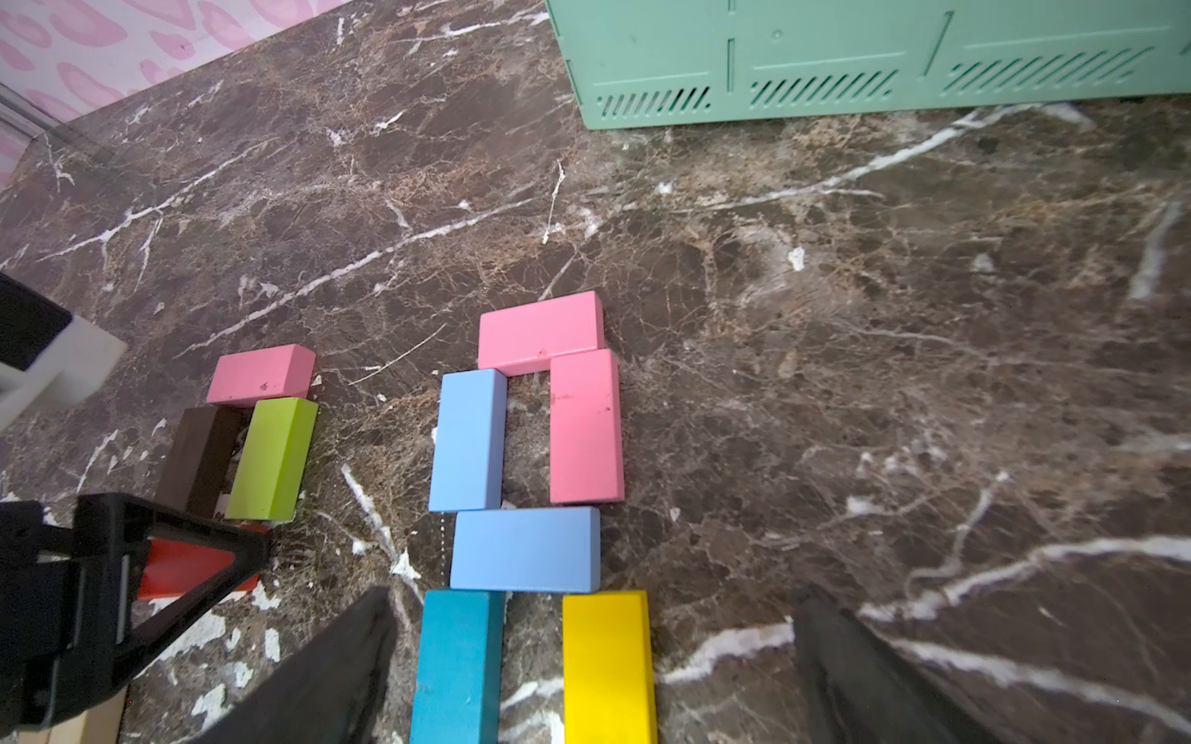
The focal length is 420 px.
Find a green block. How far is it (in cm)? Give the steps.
Location: (267, 484)
Edges: (243, 453), (304, 467)
Size in the image = √((304 - 243)² + (467 - 453)²) = 63 px
Physical size ≈ 3.4 cm
Distance from the camera = focal length · physical size / size in the image = 420 · 3.4 / 63 = 22.7 cm
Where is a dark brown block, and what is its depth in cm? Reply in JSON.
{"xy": [188, 487], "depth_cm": 23.1}
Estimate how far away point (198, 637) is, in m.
0.215
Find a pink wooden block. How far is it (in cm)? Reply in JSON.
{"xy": [267, 373], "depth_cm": 24.2}
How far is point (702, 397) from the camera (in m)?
0.182
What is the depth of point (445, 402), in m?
0.201
